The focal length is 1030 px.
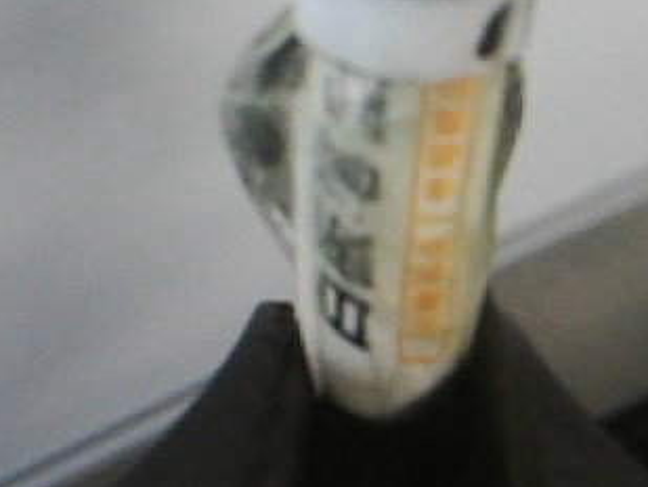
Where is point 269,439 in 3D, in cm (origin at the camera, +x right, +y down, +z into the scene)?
(-0.5, 1.7, 9.2)

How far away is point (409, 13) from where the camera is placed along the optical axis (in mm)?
74

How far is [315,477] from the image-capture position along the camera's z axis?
0.116m

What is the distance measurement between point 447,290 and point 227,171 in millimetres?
129

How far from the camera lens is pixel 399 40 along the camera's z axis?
7.6cm

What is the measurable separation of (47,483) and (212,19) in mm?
167

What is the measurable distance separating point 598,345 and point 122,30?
0.840 meters

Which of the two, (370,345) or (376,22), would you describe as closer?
(376,22)

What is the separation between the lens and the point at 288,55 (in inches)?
3.74

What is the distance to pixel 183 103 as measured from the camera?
19.7 cm

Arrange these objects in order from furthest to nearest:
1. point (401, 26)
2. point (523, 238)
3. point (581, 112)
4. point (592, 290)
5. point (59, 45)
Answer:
1. point (592, 290)
2. point (523, 238)
3. point (581, 112)
4. point (59, 45)
5. point (401, 26)

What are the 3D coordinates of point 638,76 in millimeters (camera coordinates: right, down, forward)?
(78, -41, 247)

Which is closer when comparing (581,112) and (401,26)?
(401,26)

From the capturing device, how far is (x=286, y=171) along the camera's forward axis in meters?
0.100

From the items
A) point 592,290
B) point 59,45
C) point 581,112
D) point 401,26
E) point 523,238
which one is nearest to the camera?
point 401,26

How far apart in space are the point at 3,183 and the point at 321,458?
108mm

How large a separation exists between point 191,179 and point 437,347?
0.125 meters

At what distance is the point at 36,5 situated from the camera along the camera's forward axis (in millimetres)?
166

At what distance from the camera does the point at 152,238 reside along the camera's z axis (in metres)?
0.229

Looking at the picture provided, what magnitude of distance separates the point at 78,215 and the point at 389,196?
138 millimetres

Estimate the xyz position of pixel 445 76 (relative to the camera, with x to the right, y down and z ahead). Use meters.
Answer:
(0.009, -0.013, 0.079)

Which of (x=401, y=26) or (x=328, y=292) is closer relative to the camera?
(x=401, y=26)

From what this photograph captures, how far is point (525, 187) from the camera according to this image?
0.272 metres
